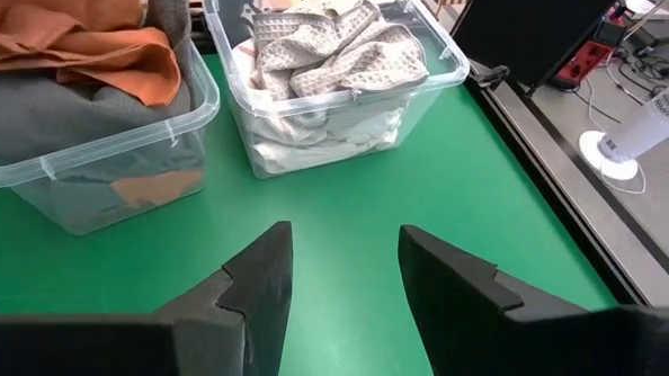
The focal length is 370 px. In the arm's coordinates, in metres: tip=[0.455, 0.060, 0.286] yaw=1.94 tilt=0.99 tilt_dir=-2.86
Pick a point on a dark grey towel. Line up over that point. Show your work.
Dark grey towel: at (73, 118)
Where the gripper would land: (284, 370)
Offset right in the image ≈ -0.176 m
Offset up in the image ≈ 0.143 m
Image right, in the arm's axes = (cos(yaw), sin(yaw)) = (cos(1.94), sin(1.94)) = (-0.361, 0.933)
Image up, in the arm's axes = (-sin(yaw), cos(yaw)) = (-0.933, -0.361)
Move = offset right · image right + offset up · image up = -0.176 · (-0.361, 0.933) + 0.143 · (-0.933, -0.361) = (-0.070, -0.216) m
New position = tip + move = (0.455, 0.060) + (-0.070, -0.216) = (0.385, -0.156) m
Length of the move = √((-0.070)² + (-0.216)²) = 0.227 m
Lined up before moving (within 0.02 m)? 0.227 ≥ 0.02, so no
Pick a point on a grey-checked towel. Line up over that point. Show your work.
Grey-checked towel: at (331, 50)
Where the gripper would land: (284, 370)
Offset right in the image ≈ 0.026 m
Offset up in the image ≈ 0.283 m
Image right, in the arm's axes = (cos(yaw), sin(yaw)) = (cos(1.94), sin(1.94)) = (-0.361, 0.933)
Image up, in the arm's axes = (-sin(yaw), cos(yaw)) = (-0.933, -0.361)
Move = offset right · image right + offset up · image up = 0.026 · (-0.361, 0.933) + 0.283 · (-0.933, -0.361) = (-0.273, -0.078) m
New position = tip + move = (0.455, 0.060) + (-0.273, -0.078) = (0.182, -0.018) m
Length of the move = √((-0.273)² + (-0.078)²) = 0.284 m
Lined up before moving (within 0.02 m)? 0.284 ≥ 0.02, so no
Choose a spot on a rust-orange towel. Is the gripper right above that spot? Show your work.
Rust-orange towel: at (62, 32)
Where the gripper would land: (284, 370)
Offset right in the image ≈ -0.195 m
Offset up in the image ≈ 0.202 m
Image right, in the arm's axes = (cos(yaw), sin(yaw)) = (cos(1.94), sin(1.94)) = (-0.361, 0.933)
Image up, in the arm's axes = (-sin(yaw), cos(yaw)) = (-0.933, -0.361)
Move = offset right · image right + offset up · image up = -0.195 · (-0.361, 0.933) + 0.202 · (-0.933, -0.361) = (-0.118, -0.255) m
New position = tip + move = (0.455, 0.060) + (-0.118, -0.255) = (0.337, -0.195) m
Length of the move = √((-0.118)² + (-0.255)²) = 0.281 m
Lined up (within 0.02 m)? 0.281 ≥ 0.02, so no
